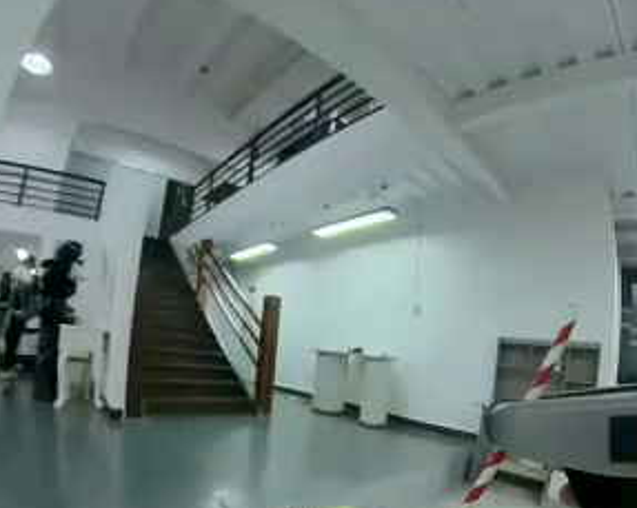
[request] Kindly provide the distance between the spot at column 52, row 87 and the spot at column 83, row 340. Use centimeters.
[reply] 546.1
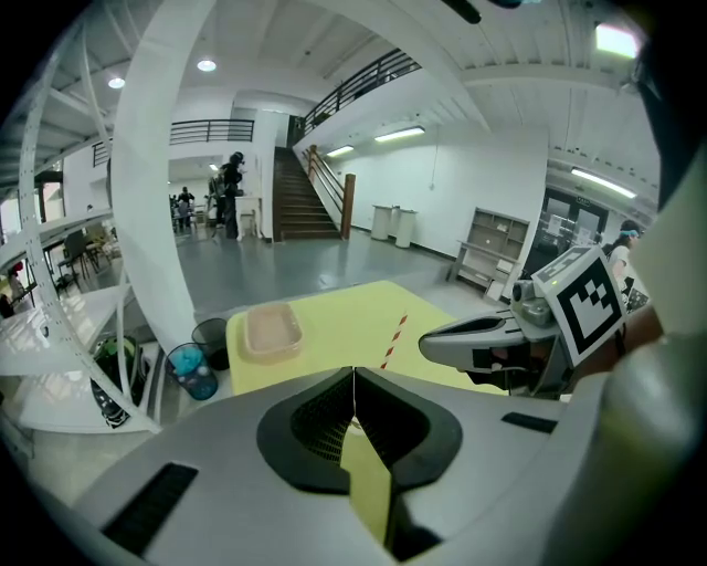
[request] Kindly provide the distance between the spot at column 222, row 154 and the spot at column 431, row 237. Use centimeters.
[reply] 659.4
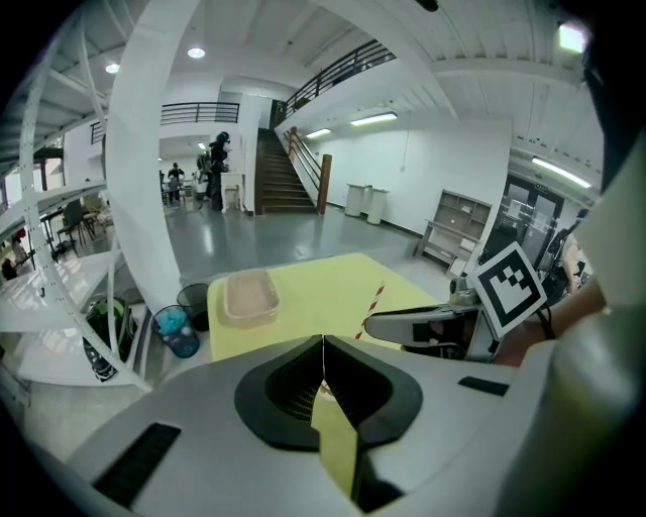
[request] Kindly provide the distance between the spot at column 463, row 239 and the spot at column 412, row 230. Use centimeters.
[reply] 109.2
